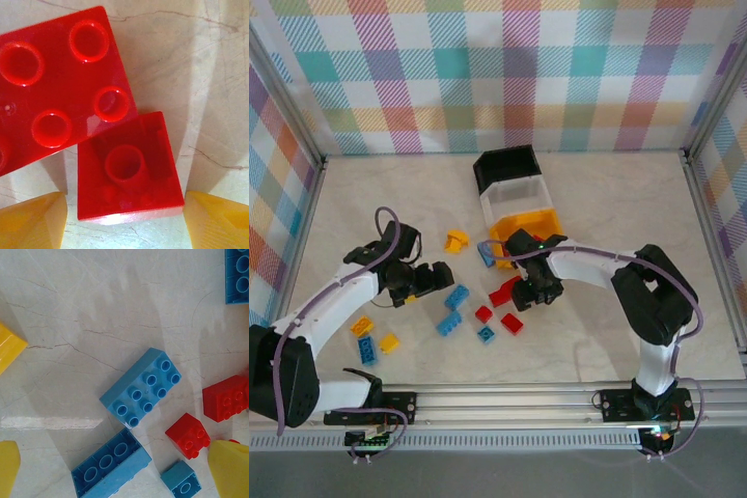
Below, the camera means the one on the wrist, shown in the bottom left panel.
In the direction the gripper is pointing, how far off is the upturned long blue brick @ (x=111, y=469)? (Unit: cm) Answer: About 4.7 cm
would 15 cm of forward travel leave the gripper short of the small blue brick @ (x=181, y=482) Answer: No
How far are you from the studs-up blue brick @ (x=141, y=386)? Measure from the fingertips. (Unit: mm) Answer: About 75 mm
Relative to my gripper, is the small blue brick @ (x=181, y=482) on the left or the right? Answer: Right
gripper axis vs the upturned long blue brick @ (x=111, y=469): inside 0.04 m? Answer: No
